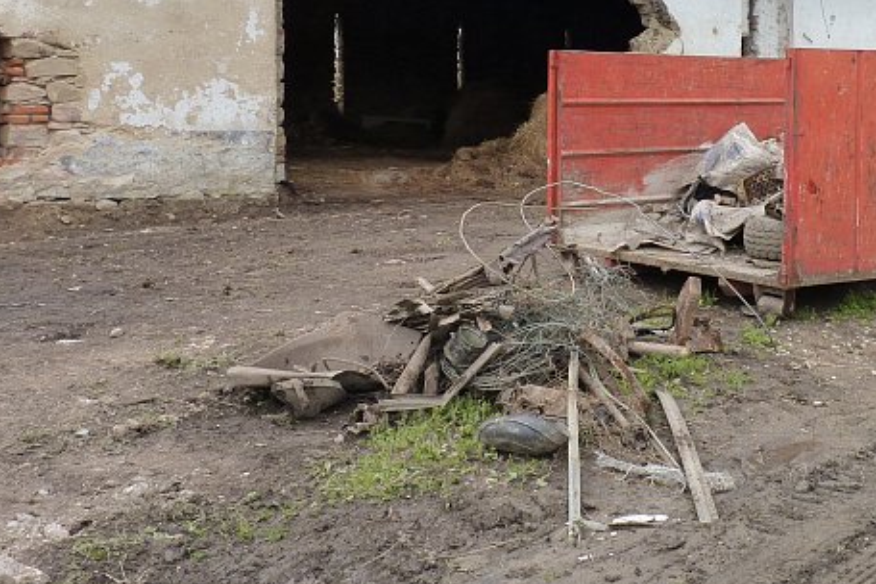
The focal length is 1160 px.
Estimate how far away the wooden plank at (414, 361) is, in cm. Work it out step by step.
Edges: (430, 335), (395, 396)
Real span ≈ 32.8 cm
Span in the image = √((430 - 395)² + (396 - 335)²) = 70 px
Depth = focal length · real span / span in the image = 1160 · 32.8 / 70 = 543.5 cm
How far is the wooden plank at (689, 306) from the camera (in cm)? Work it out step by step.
Edges: (692, 276), (680, 345)
Real span ≈ 40.0 cm
Span in the image = √((692 - 680)² + (345 - 276)²) = 70 px
Depth = focal length · real span / span in the image = 1160 · 40.0 / 70 = 662.9 cm
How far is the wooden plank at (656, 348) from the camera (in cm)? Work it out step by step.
Edges: (628, 347), (691, 351)
Real span ≈ 34.3 cm
Span in the image = √((691 - 628)² + (351 - 347)²) = 63 px
Depth = focal length · real span / span in the image = 1160 · 34.3 / 63 = 631.6 cm
